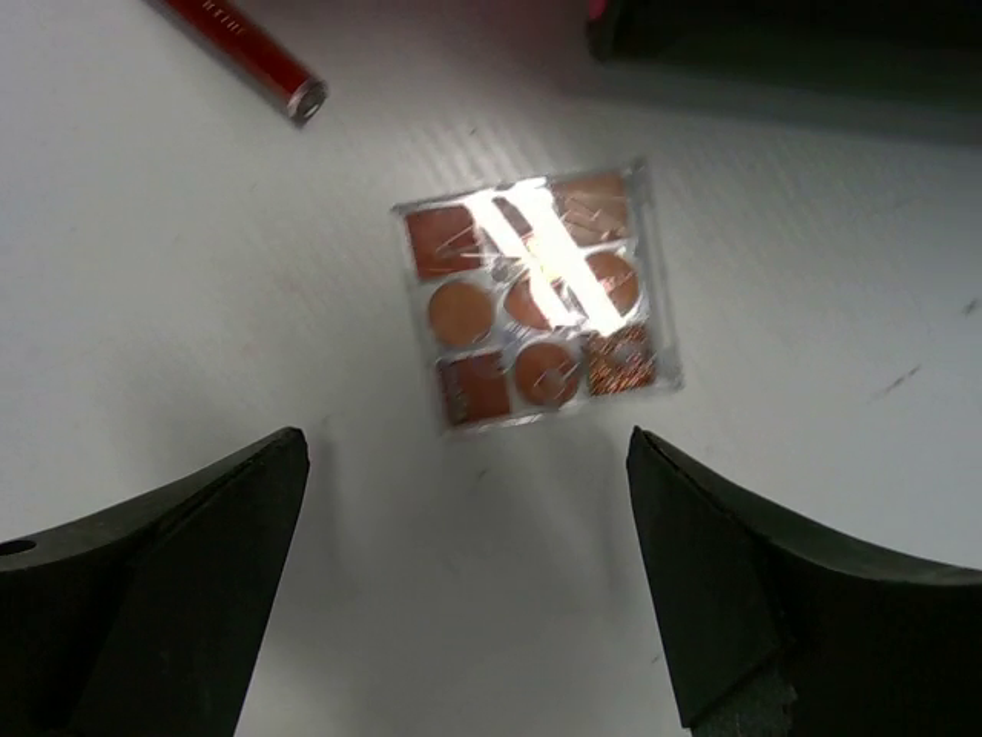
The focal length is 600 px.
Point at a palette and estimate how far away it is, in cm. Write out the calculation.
Location: (537, 290)
Edges: (416, 320), (659, 276)
Size in the image = sqrt((659 - 416)**2 + (320 - 276)**2) = 247 px
Real size ~ 7.1 cm
Depth = focal length * real size / size in the image = 600 * 7.1 / 247 = 17.2 cm
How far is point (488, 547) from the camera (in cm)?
18.4
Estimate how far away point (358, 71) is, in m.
0.16
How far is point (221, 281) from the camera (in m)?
0.17
